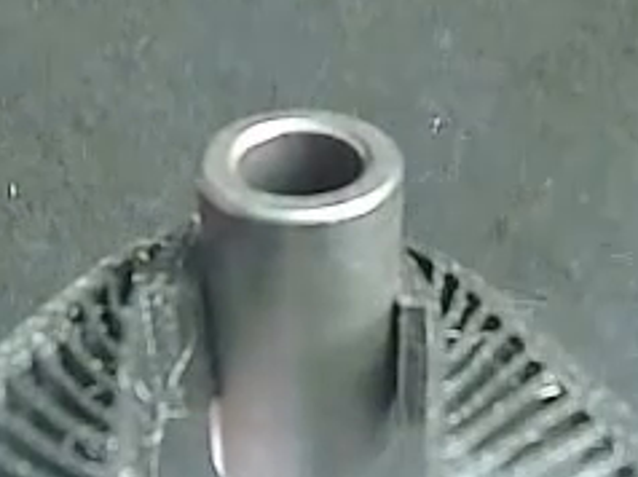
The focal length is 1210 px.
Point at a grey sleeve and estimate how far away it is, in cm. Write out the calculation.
Position in the image: (298, 234)
Edges: (205, 312), (395, 312)
Apparent span = 395 - 205 = 190 px
Physical span ~ 1.8 cm
Distance from the camera = focal length * physical span / apparent span = 1210 * 1.8 / 190 = 11.5 cm
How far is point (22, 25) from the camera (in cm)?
24.3
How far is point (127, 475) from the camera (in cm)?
9.5
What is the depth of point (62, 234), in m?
0.25
